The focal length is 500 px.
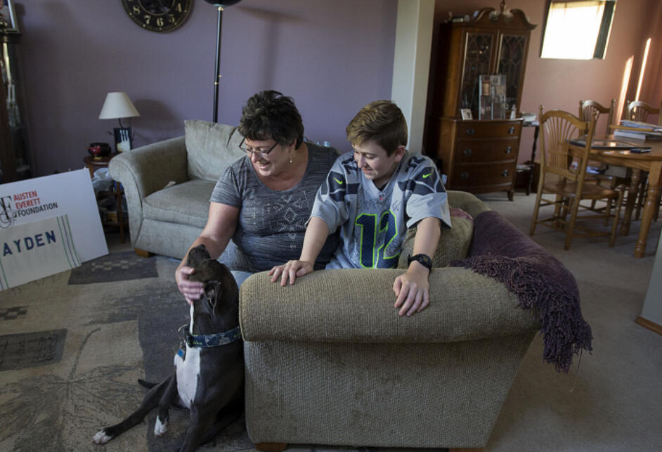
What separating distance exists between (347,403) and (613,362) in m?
1.36

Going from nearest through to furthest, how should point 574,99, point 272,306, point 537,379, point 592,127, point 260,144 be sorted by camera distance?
1. point 272,306
2. point 260,144
3. point 537,379
4. point 592,127
5. point 574,99

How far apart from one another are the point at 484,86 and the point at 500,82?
0.16 metres

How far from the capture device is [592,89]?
5.54 metres

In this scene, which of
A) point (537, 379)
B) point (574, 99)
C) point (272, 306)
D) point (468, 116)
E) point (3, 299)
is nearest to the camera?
point (272, 306)

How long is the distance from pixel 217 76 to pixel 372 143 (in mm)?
2688

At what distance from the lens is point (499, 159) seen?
462 cm

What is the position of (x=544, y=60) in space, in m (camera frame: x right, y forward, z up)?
(2.12, 5.15, 1.65)

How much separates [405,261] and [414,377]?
332 mm

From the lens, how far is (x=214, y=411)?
1.42 meters

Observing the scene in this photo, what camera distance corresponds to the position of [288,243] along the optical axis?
174 cm

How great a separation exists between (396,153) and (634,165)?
2.54 metres

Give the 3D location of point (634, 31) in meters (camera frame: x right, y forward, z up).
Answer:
(3.21, 5.54, 2.06)

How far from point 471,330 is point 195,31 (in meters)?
3.40

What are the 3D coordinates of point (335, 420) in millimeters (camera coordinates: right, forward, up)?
(12, 1483, -579)

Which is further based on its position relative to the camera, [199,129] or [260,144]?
[199,129]

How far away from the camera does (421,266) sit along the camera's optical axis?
1295 mm

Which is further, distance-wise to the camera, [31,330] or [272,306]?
[31,330]

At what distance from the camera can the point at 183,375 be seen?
143 cm

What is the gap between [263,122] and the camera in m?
1.52

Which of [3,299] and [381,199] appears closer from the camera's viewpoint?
[381,199]

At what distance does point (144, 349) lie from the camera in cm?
205

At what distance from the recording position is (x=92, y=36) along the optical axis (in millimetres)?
3494
